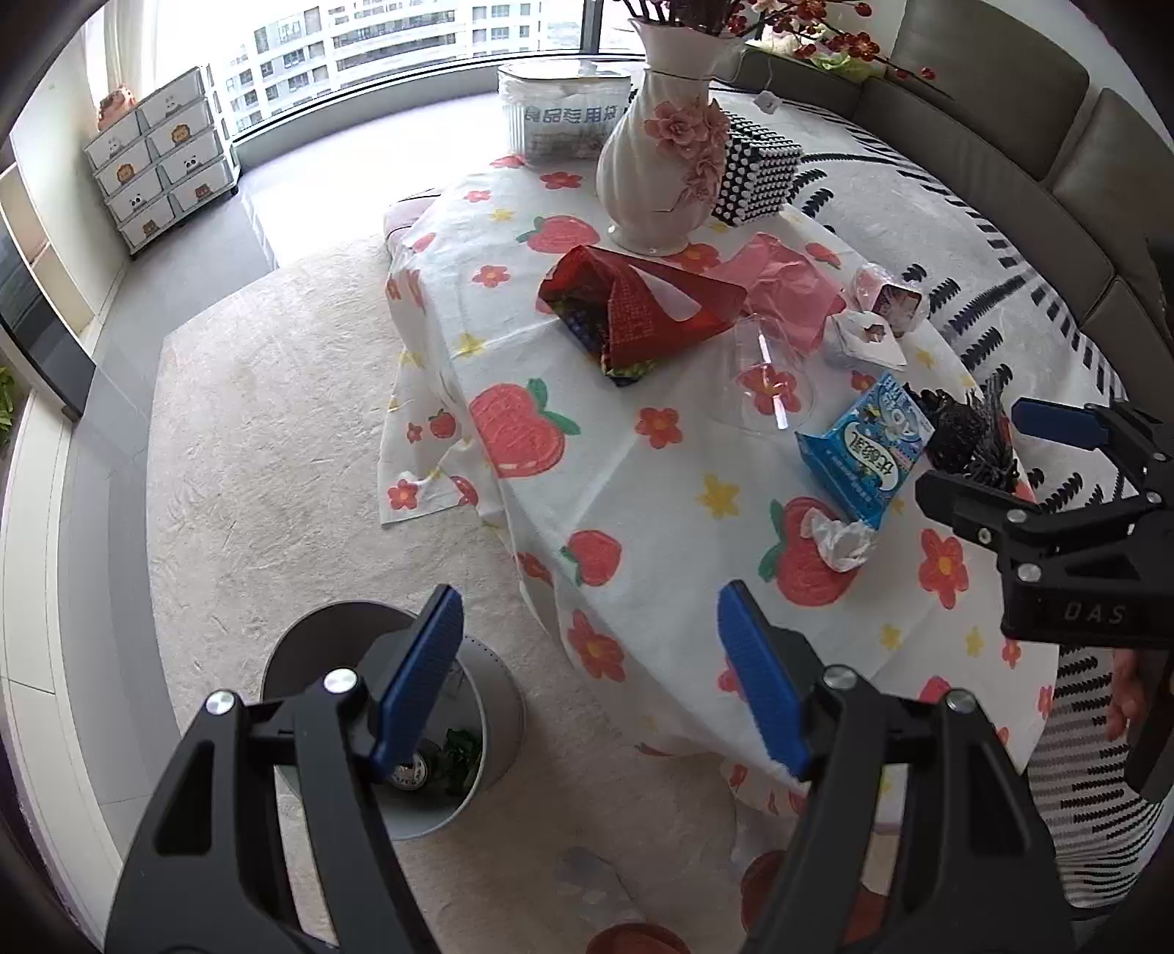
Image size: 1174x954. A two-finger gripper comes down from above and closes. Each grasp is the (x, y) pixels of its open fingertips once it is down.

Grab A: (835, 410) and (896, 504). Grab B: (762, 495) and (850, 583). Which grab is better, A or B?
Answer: A

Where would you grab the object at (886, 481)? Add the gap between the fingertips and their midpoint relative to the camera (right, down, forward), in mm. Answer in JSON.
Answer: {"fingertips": [[810, 430], [894, 506]], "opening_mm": 90, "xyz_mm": [197, -6, 296]}

